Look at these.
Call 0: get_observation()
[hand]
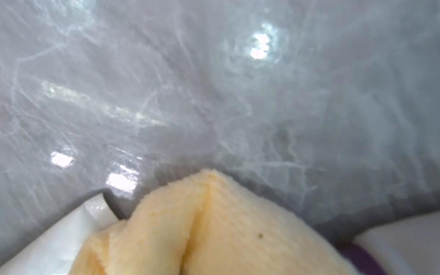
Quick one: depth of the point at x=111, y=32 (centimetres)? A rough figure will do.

7 centimetres

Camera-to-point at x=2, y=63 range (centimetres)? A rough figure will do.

7 centimetres

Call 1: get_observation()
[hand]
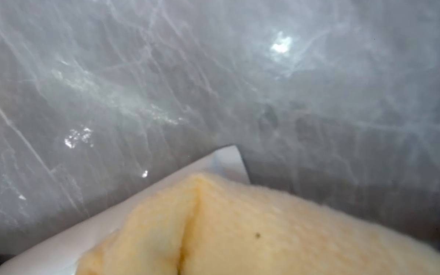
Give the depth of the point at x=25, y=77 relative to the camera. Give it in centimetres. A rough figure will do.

8 centimetres

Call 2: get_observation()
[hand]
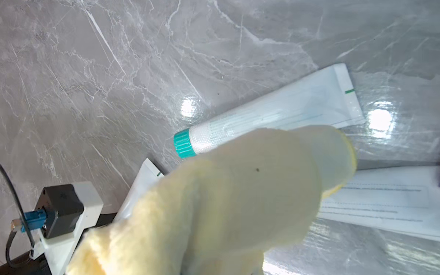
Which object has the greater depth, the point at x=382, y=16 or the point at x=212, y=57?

The point at x=212, y=57

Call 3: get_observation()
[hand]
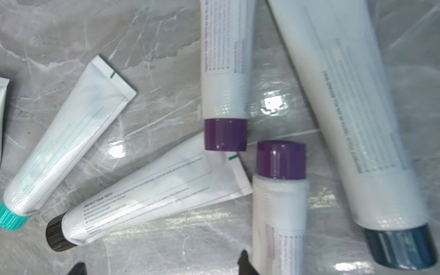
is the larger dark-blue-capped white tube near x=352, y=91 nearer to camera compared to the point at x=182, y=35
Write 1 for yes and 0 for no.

1

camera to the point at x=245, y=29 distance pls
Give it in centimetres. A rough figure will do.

16 centimetres

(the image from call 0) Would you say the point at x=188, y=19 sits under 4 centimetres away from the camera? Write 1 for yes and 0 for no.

0

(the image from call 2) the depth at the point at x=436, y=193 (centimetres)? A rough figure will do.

21 centimetres

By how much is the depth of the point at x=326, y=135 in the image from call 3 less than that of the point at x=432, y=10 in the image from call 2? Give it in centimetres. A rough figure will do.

5 centimetres

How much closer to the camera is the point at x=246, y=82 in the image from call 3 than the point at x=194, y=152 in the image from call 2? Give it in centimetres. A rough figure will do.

10 centimetres

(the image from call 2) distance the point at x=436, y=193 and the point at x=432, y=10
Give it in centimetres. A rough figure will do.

12 centimetres

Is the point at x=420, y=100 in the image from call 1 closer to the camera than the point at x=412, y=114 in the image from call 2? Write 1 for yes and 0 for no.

1

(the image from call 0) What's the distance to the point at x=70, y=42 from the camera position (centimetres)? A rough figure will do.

7 centimetres

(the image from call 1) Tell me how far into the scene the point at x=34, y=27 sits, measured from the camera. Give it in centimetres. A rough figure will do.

7 centimetres

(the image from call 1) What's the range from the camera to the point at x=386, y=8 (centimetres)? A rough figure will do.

8 centimetres

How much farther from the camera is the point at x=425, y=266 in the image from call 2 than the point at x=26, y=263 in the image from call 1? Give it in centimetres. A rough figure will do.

12 centimetres

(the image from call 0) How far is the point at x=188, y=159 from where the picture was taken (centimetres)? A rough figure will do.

8 centimetres

